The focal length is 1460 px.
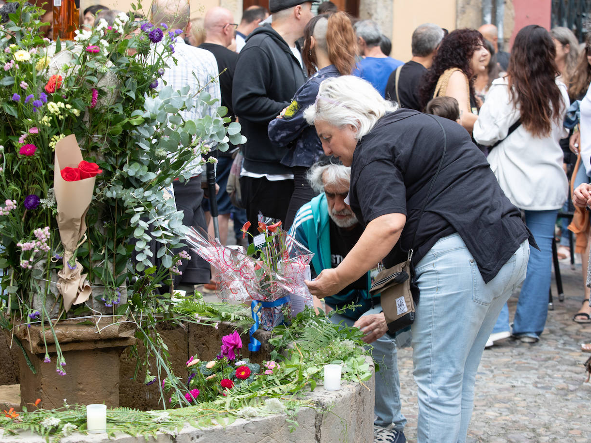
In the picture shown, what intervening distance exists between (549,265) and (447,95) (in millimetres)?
1322

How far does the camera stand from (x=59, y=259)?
4.45m

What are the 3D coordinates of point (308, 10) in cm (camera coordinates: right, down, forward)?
(8, -134, 927)

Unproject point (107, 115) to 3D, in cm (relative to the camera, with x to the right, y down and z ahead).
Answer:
(-56, -32, 436)

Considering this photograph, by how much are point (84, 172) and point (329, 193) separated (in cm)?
238

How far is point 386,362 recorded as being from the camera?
6.83 m

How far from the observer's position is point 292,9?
30.2 ft

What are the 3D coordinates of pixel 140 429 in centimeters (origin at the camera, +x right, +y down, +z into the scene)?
(-40, 54, 378)

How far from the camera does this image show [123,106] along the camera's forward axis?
4.46 metres

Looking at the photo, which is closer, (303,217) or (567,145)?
(303,217)

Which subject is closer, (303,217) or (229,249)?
(229,249)

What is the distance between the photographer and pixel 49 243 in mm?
4373

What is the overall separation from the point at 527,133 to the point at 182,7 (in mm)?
4212

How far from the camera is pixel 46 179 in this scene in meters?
4.35

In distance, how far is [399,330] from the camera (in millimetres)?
5868

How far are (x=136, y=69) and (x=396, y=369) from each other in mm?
2941

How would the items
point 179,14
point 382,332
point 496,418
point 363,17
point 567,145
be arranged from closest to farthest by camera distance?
point 179,14, point 382,332, point 496,418, point 567,145, point 363,17

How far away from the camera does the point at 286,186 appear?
351 inches

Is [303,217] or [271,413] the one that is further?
[303,217]

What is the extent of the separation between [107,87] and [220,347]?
1.62 metres

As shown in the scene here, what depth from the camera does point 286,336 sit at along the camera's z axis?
17.5 feet

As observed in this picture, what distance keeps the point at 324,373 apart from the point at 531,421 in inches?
125

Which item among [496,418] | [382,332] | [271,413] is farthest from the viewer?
[496,418]
